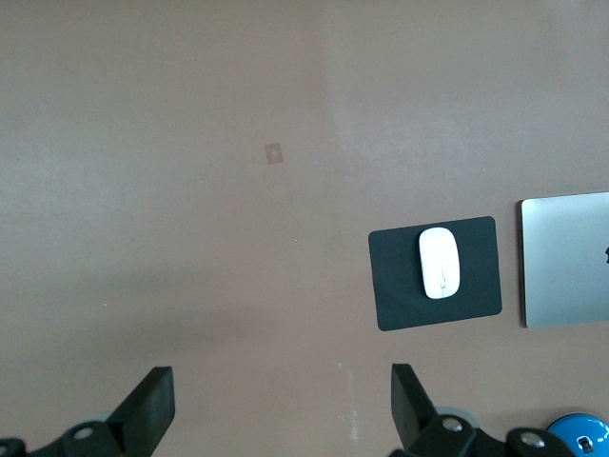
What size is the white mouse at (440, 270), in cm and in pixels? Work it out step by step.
Actual size ≈ 11.3 cm
Endpoints: (436, 227), (444, 297)
Size in the image = √((444 − 436)² + (297 − 227)²) = 70 px
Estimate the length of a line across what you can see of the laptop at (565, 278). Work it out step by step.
Actual size ≈ 21.2 cm
Endpoints: (564, 196), (567, 324)
Size in the image = √((567 − 564)² + (324 − 196)²) = 128 px
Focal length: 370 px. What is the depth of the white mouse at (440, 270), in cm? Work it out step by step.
Distance from the camera = focal length × actual size ÷ size in the image = 370 × 11.3 ÷ 70 = 59.7 cm
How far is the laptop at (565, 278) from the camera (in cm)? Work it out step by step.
Distance from the camera = focal length × actual size ÷ size in the image = 370 × 21.2 ÷ 128 = 61.3 cm
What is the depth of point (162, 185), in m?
0.555
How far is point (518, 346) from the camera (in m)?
0.612
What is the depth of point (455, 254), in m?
0.579
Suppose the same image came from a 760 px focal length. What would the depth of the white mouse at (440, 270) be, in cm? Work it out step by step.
Distance from the camera = focal length × actual size ÷ size in the image = 760 × 11.3 ÷ 70 = 122.7 cm
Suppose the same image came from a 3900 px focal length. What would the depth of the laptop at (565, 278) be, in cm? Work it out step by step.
Distance from the camera = focal length × actual size ÷ size in the image = 3900 × 21.2 ÷ 128 = 645.9 cm
